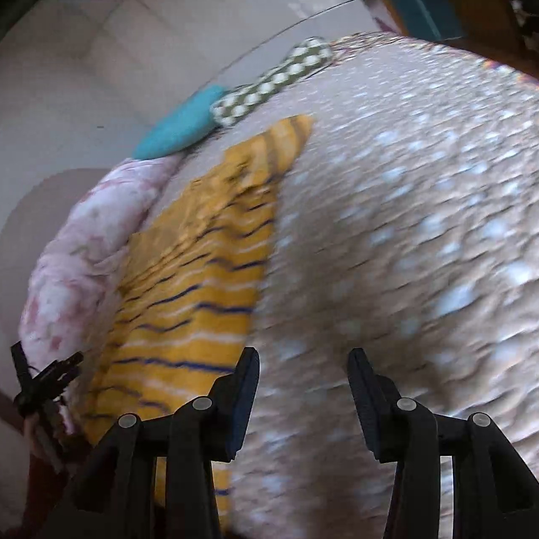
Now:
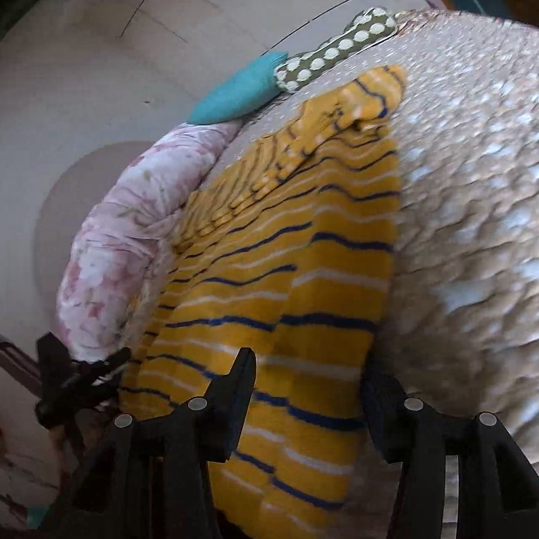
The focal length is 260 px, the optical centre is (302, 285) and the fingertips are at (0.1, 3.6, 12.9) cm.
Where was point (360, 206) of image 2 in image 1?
[235, 275]
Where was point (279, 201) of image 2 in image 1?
[193, 259]
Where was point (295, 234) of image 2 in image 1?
[196, 294]
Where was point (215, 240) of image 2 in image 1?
[149, 286]
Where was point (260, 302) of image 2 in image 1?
[171, 349]
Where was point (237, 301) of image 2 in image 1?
[158, 346]
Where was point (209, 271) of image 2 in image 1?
[144, 316]
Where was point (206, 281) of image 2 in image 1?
[139, 327]
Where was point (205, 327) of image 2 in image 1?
[139, 365]
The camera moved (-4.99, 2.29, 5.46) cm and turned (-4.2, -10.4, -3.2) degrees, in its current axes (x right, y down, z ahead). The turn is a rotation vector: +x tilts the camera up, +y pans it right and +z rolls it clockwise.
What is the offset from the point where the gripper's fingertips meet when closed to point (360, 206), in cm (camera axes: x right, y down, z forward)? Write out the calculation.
In image 1: (235, 275)
Lens distortion: small
With the camera's turn undone = (235, 275) rotated by (4.2, 10.4, 3.2) degrees = (285, 254)
Shift in x = 285 - 360 = -75 px
Pixels from centre = 285 - 302 = -17 px
Depth = (focal length * move right - pixels from centre * move ahead) / shift = (260 * (-4.99) - (-17) * 5.46) / (-75) = (-1297.4 - (-92.82)) / (-75) = -1204.58 / (-75) = 16.1 cm
Right of the camera: about 3.8 cm
Down from the camera: about -5.2 cm
Offset = (right, down, depth) - fingertips = (3.8, -5.2, 16.1) - (0.1, 3.6, 12.9) = (3.7, -8.8, 3.2) cm
Is that point where the fingertips would close? no
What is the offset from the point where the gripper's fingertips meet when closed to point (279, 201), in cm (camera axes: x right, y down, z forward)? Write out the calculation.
In image 1: (193, 259)
Lens distortion: small
With the camera's turn undone = (193, 259) rotated by (4.2, 10.4, 3.2) degrees = (246, 237)
Shift in y = 237 - 201 = 36 px
Pixels from centre = 237 - 285 = -48 px
Depth = (focal length * move down - pixels from centre * move ahead) / shift = (260 * 2.29 - (-48) * 5.46) / 36 = (595.4 - (-262.08)) / 36 = 857.48 / 36 = 23.8 cm
Right of the camera: about -2.1 cm
Down from the camera: about -8.0 cm
Offset = (right, down, depth) - fingertips = (-2.1, -8.0, 23.8) - (0.1, 3.6, 12.9) = (-2.2, -11.6, 10.9) cm
Is that point where the fingertips would close? no
